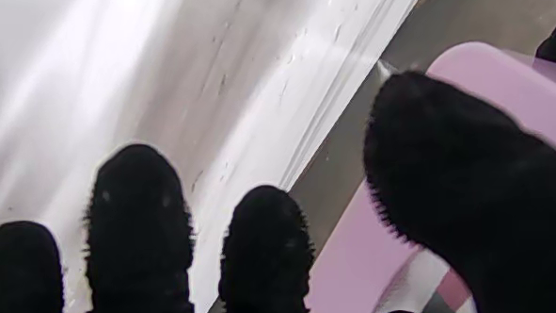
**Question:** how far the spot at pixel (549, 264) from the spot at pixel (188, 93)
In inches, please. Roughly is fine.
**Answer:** 7 inches

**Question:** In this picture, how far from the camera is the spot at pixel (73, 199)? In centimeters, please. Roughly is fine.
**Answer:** 18 centimeters

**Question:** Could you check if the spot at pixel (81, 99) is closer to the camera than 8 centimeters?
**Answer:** nope

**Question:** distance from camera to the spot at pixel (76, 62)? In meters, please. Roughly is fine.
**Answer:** 0.14 meters

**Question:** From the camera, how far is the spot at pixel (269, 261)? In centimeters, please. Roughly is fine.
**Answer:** 11 centimeters

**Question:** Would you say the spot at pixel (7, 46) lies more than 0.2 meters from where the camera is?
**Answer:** nope

